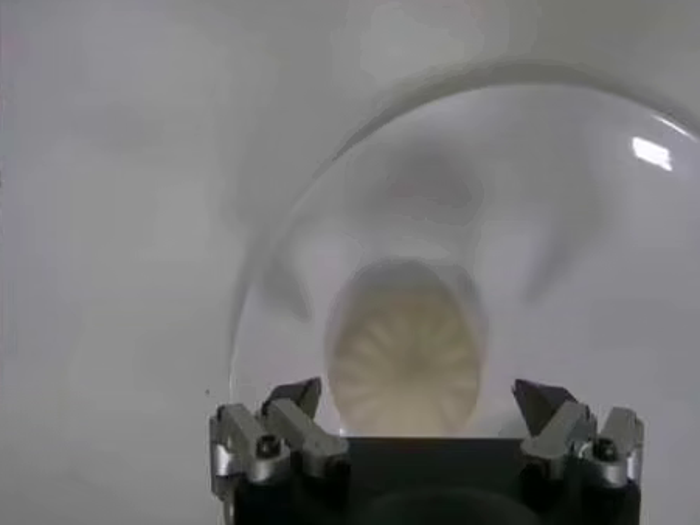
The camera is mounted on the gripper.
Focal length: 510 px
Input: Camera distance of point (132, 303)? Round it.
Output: Looks like 11 inches.
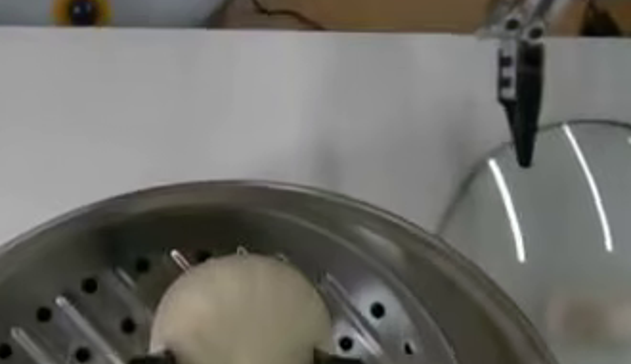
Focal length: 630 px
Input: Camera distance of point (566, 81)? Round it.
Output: Looks like 21 inches.
